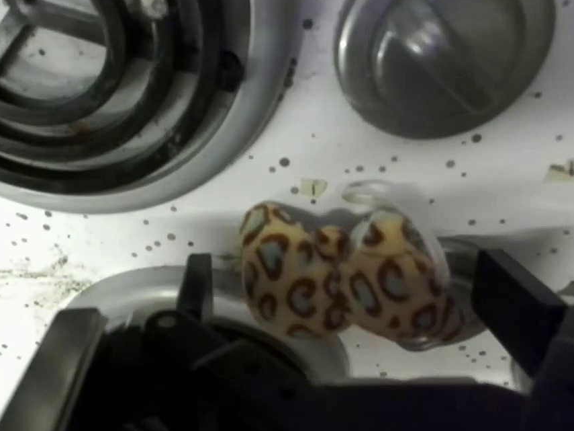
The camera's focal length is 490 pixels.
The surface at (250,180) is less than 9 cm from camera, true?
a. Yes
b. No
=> b. No
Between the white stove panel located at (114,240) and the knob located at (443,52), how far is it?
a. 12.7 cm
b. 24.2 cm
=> a. 12.7 cm
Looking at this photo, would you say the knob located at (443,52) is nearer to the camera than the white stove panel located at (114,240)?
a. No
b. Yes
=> b. Yes
